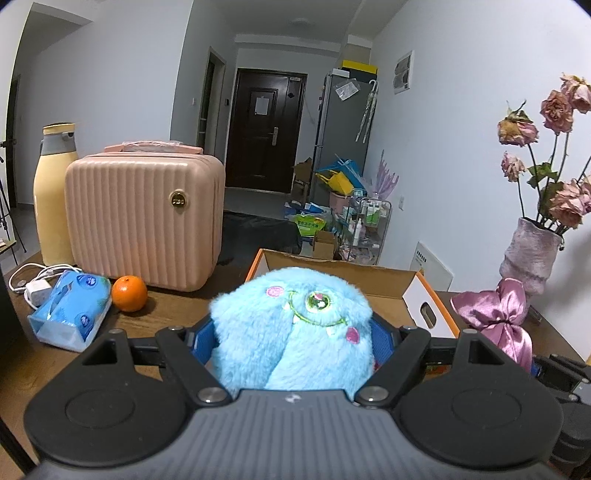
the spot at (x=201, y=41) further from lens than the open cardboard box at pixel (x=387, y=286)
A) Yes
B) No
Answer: A
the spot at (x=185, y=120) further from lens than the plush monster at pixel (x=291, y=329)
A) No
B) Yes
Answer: B
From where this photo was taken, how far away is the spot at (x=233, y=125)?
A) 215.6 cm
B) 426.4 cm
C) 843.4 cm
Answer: B
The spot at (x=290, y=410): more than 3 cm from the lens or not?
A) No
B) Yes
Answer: B
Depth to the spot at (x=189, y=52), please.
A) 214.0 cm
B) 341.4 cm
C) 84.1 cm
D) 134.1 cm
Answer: A
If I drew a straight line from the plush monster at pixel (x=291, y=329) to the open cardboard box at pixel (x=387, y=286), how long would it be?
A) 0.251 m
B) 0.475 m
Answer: B
